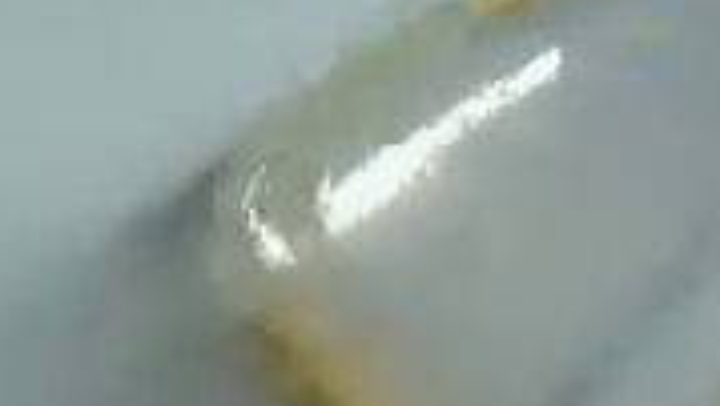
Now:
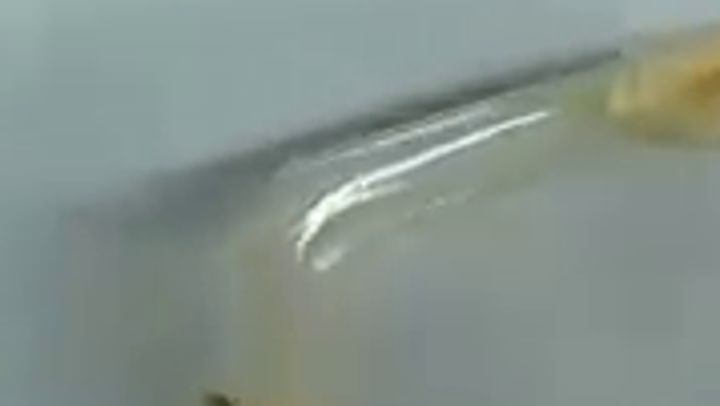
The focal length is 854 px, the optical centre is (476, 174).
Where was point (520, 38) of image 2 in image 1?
out of view
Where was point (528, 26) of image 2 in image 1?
out of view
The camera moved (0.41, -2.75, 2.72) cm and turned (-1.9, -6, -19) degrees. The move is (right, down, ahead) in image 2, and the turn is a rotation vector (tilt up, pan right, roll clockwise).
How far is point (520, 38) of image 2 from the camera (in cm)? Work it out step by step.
Same point in image 1: out of view, so can't triangulate
Estimated depth ≈ 19.8 cm
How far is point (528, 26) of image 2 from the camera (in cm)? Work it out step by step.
Same point in image 1: out of view, so can't triangulate
Estimated depth ≈ 19.8 cm
